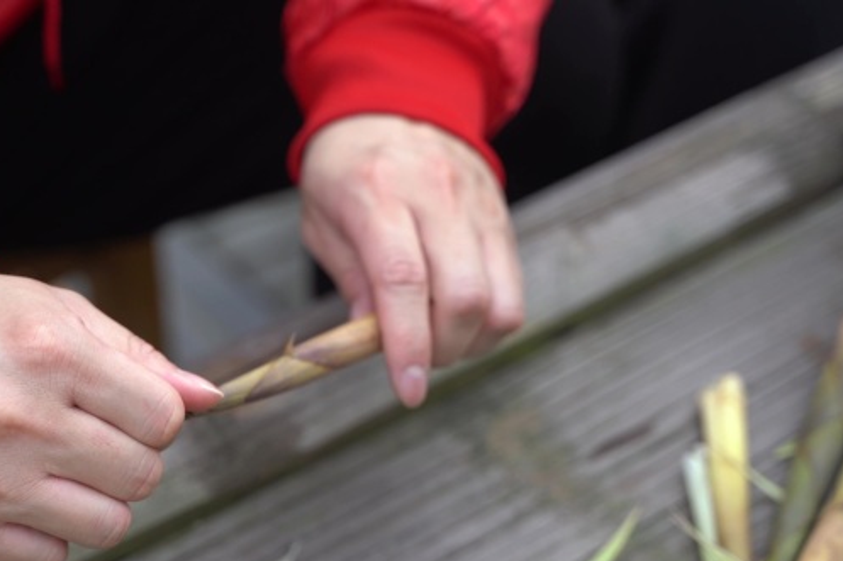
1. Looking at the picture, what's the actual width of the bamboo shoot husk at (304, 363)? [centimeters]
approximately 1.4 cm
